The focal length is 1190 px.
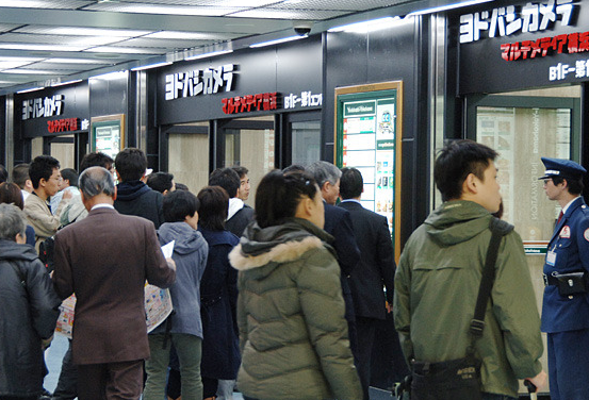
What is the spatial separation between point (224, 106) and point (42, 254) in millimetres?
4958

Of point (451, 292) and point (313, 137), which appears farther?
point (313, 137)

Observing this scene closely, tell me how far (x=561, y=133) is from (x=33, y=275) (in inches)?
176

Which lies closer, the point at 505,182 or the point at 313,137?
the point at 505,182

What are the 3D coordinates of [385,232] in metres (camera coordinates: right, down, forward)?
(0.56, 0.20, 7.39)

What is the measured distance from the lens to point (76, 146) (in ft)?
54.3

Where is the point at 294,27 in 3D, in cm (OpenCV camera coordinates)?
(0, -141, 971)

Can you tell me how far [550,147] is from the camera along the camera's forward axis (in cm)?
868

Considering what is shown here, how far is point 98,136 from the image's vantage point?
14.9 m

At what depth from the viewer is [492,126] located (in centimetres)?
855

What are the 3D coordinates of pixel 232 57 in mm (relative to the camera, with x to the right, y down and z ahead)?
(-627, -1442, 12109)

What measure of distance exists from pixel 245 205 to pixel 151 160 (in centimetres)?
571

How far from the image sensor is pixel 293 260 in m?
3.98

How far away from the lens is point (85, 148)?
16329 mm

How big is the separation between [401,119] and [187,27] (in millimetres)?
2212

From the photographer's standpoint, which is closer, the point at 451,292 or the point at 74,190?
the point at 451,292

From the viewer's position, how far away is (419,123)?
28.3ft

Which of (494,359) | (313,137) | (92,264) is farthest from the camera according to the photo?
(313,137)

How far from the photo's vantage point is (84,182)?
5.71 metres

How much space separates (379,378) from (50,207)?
2987mm

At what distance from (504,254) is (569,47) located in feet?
11.6

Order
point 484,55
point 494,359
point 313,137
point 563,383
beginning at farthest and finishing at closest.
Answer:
point 313,137, point 484,55, point 563,383, point 494,359

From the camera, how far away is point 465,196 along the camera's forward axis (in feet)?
13.4
